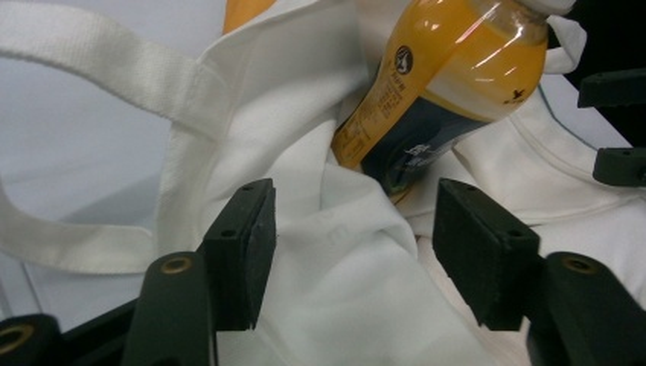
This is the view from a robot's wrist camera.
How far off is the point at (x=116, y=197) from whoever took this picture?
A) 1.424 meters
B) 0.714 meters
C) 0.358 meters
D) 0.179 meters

D

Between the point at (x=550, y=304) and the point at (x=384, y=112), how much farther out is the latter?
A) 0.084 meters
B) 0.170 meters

A

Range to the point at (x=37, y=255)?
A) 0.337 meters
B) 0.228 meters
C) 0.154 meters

C

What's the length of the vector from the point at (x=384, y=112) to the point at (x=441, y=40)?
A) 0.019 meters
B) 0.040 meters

B

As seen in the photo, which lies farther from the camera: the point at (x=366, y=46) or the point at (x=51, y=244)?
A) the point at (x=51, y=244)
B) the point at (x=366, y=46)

B

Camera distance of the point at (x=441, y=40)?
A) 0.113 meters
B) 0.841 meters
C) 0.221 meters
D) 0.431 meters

A

